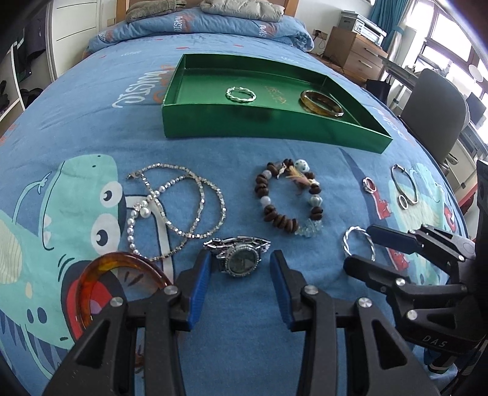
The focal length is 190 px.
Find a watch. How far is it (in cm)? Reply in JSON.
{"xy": [238, 255], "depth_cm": 10.9}
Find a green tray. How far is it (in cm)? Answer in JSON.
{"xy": [197, 109], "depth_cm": 13.8}
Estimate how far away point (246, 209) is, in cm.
13.6
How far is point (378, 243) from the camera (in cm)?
13.5
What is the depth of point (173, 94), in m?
0.173
